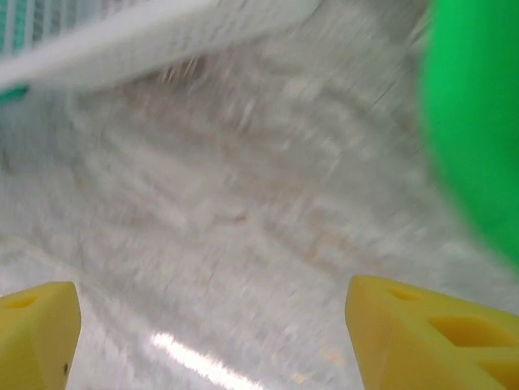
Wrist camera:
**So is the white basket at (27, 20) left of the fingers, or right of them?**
Left.

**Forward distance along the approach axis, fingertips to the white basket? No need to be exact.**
24 centimeters.

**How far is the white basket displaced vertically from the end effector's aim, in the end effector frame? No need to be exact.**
3 centimeters up.

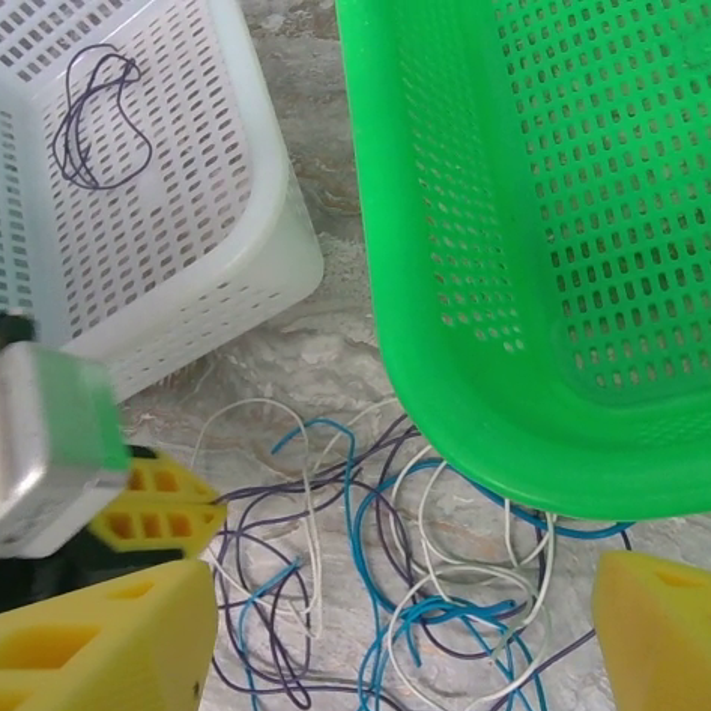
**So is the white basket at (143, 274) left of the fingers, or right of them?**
Left.

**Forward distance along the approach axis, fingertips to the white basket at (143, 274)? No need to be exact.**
28 centimeters.

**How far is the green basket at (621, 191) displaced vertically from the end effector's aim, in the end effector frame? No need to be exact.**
3 centimeters up.

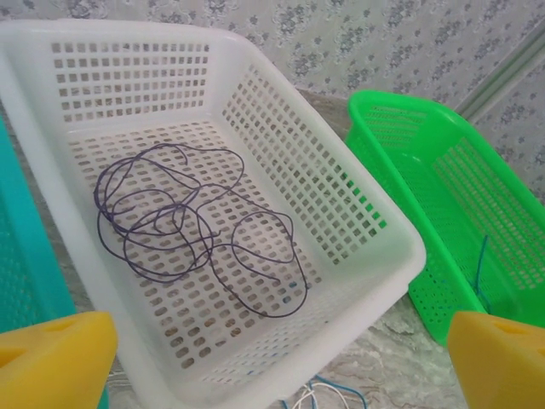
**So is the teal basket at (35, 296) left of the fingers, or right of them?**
Left.

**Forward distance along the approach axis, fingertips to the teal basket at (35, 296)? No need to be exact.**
6 centimeters.

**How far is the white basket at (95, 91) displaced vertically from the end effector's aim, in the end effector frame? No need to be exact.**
3 centimeters up.

